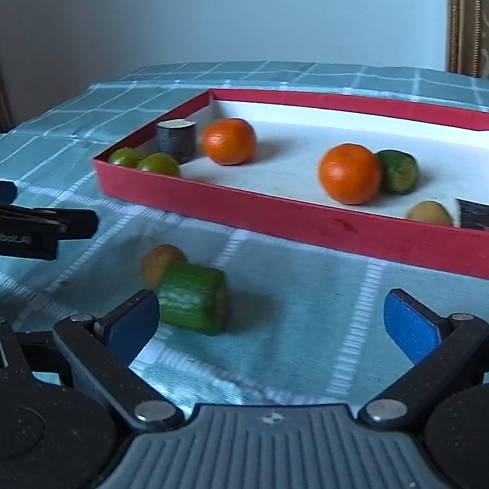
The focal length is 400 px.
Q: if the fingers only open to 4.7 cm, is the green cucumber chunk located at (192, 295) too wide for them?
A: no
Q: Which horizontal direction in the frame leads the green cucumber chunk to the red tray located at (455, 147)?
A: right
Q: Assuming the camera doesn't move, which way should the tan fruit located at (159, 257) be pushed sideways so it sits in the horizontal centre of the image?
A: right
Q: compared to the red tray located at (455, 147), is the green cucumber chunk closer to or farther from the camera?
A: closer
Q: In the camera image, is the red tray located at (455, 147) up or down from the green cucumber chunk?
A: up
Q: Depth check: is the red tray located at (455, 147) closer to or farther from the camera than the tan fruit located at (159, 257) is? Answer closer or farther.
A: farther
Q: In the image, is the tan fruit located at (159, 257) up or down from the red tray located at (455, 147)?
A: down
